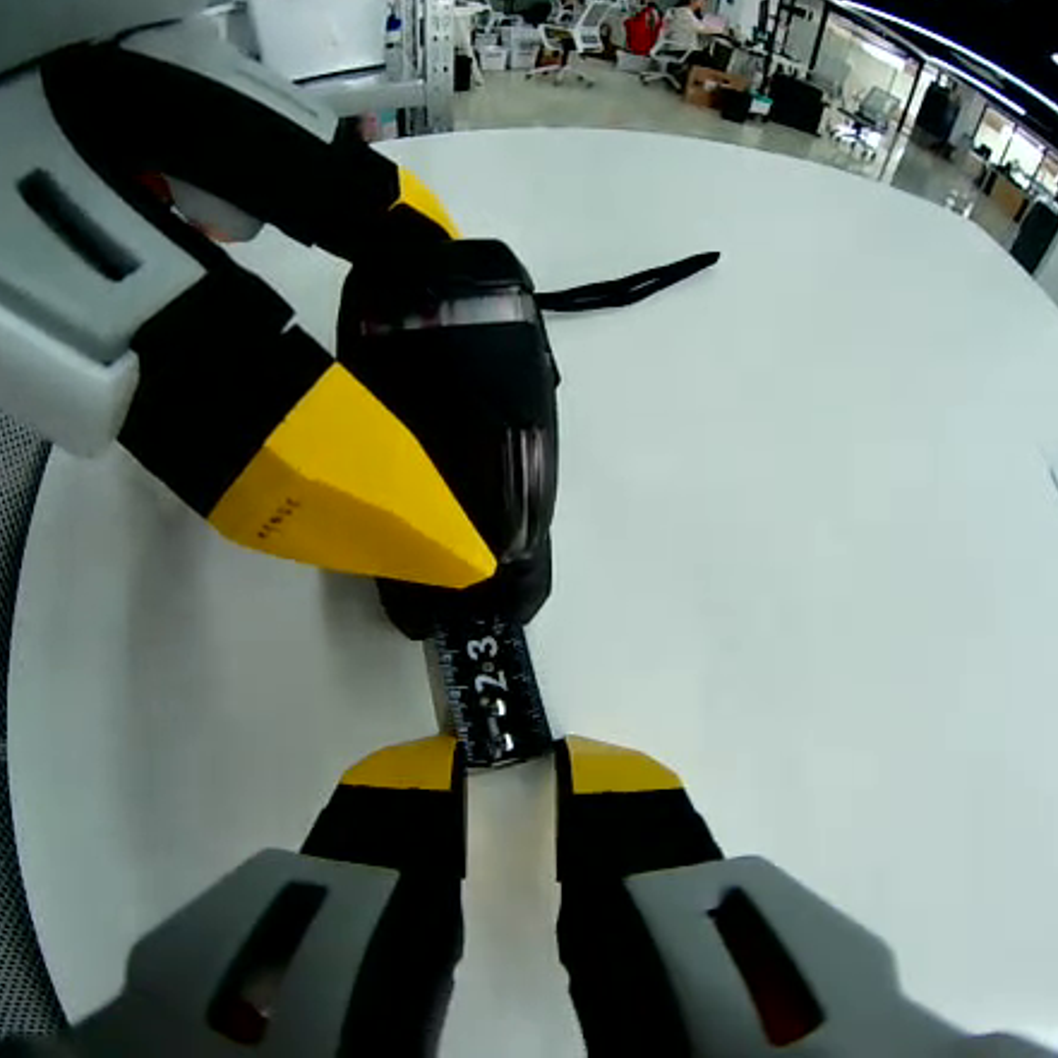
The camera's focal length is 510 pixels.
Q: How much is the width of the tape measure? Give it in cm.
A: 2.3
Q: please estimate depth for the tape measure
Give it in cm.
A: 12.6
